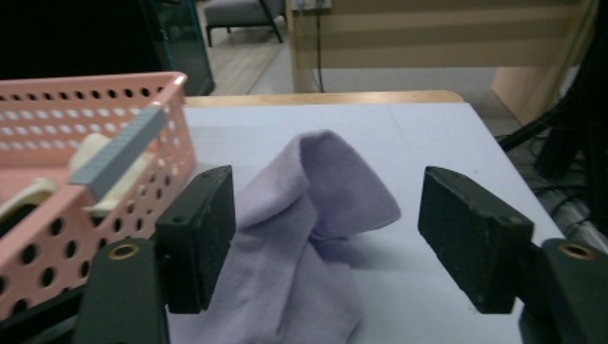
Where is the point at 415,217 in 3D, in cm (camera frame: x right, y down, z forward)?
(8.0, 3.1, 22.0)

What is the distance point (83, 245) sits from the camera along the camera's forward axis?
152 millimetres

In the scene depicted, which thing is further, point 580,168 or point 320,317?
point 580,168

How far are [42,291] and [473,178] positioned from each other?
0.277 meters

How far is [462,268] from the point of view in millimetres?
81

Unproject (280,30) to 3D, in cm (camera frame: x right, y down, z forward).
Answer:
(-23.3, -148.7, 324.8)

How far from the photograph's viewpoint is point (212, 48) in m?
3.031

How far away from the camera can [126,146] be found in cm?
16.6

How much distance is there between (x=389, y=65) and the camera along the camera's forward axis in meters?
1.388

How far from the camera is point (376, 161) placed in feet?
0.898

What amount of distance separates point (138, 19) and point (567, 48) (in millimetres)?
1735

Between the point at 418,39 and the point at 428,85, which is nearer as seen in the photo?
the point at 418,39

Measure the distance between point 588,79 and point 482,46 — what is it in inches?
17.85

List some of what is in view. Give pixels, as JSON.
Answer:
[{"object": "lilac cloth", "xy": [316, 215]}]

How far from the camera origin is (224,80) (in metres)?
2.293

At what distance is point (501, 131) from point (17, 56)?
2019 mm

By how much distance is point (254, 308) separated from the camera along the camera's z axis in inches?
5.23

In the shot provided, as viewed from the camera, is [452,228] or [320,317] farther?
[320,317]
